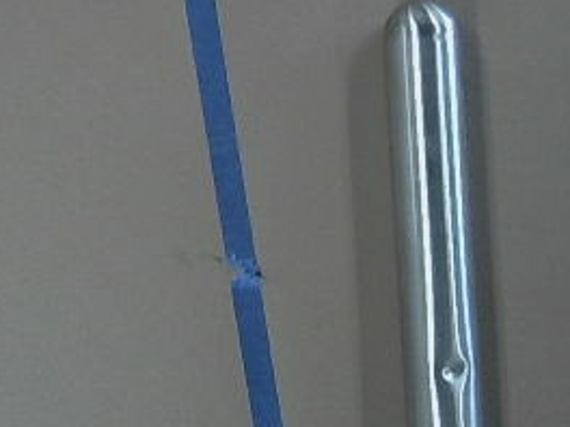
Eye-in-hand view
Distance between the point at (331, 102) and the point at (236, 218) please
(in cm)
~5.0 cm
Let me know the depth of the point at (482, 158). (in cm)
~34.4 cm
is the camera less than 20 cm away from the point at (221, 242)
no
